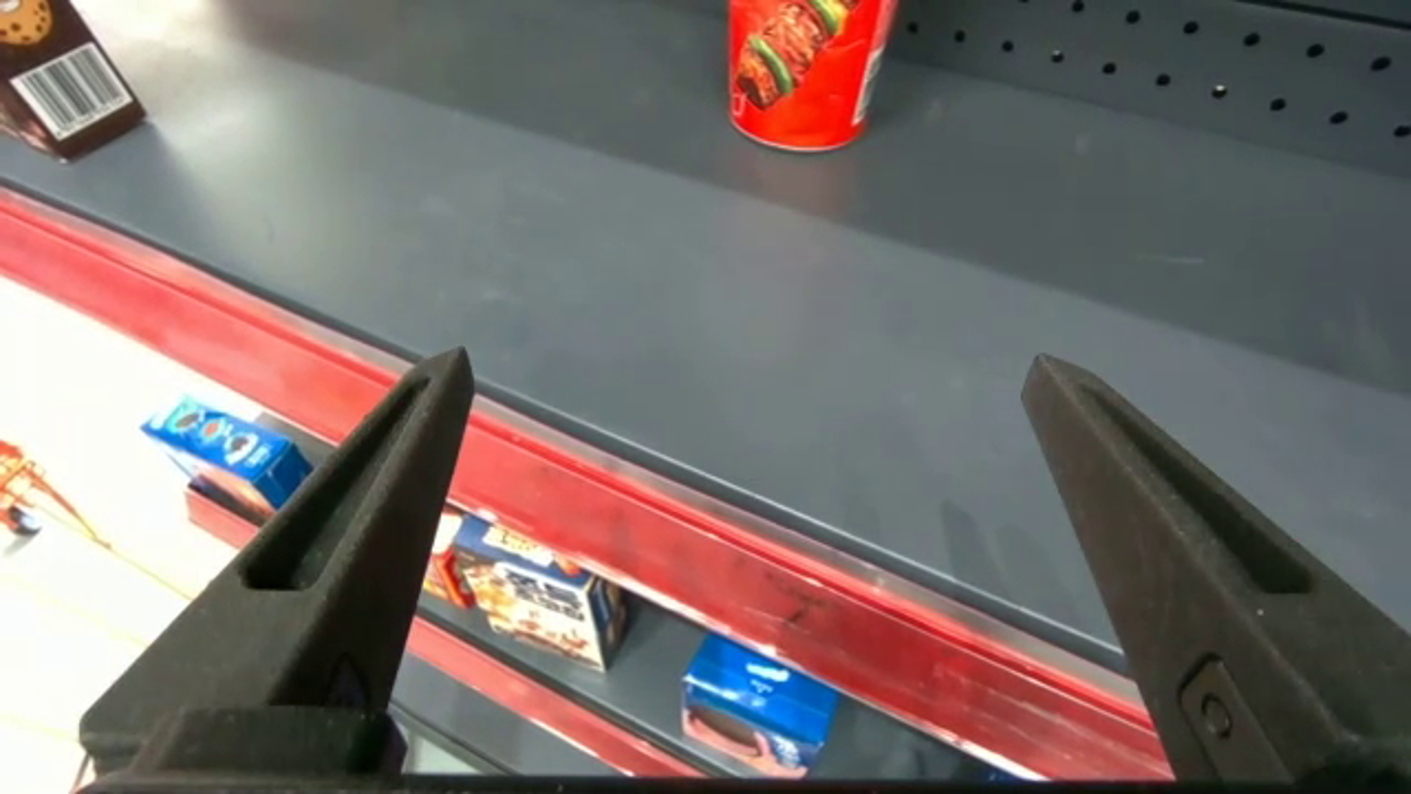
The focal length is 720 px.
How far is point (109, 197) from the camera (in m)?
0.29
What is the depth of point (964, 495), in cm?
21.6
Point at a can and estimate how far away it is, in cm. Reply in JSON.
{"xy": [805, 67], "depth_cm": 30.0}
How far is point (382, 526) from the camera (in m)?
0.09
